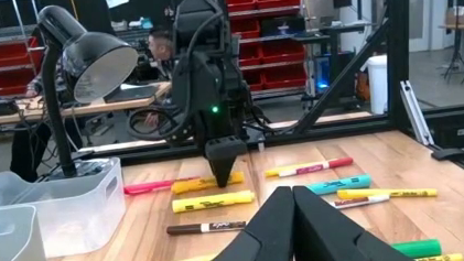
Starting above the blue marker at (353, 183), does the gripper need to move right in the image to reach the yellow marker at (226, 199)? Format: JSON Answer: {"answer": "no"}
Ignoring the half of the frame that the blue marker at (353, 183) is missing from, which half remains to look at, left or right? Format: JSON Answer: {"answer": "right"}
